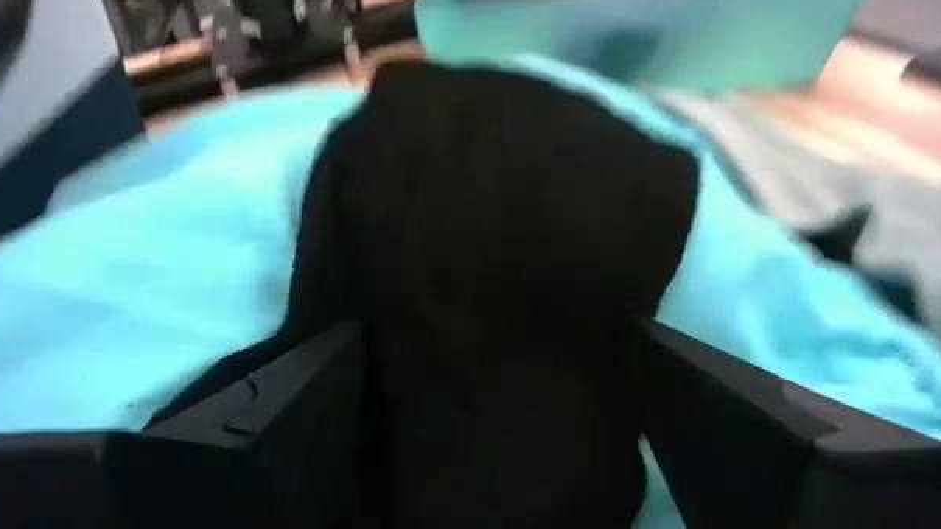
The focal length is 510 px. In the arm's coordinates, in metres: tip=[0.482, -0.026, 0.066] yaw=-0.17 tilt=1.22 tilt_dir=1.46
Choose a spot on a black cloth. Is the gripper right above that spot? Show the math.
Black cloth: at (496, 265)
Spot straight below the gripper: (500, 341)
Gap right in the image ≈ 0.001 m
Gap up in the image ≈ 0.011 m
Image right, in the arm's axes = (cos(yaw), sin(yaw)) = (cos(-0.17), sin(-0.17)) = (0.986, -0.169)
Image up, in the arm's axes = (-sin(yaw), cos(yaw)) = (0.169, 0.986)
Move = gap right · image right + gap up · image up = 0.001 · (0.986, -0.169) + 0.011 · (0.169, 0.986) = (0.003, 0.011) m
Target = tip + move = (0.482, -0.026) + (0.003, 0.011) = (0.485, -0.015) m
Length of the move = √(0.003² + 0.011²) = 0.011 m
Lined up (within 0.02 m)? 0.011 < 0.02, so yes
